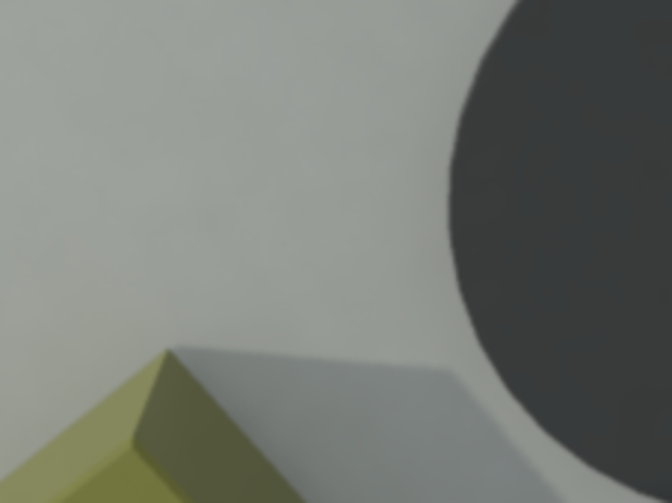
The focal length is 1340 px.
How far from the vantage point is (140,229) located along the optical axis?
194 mm

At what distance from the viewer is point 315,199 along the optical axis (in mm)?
193

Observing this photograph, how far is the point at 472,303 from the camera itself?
19.2cm

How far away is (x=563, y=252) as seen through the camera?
0.190m

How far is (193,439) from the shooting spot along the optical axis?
7.19 inches

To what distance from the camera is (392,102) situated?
189 mm

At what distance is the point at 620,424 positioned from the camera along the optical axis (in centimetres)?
19.7

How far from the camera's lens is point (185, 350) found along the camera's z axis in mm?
199

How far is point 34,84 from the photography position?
7.43 inches
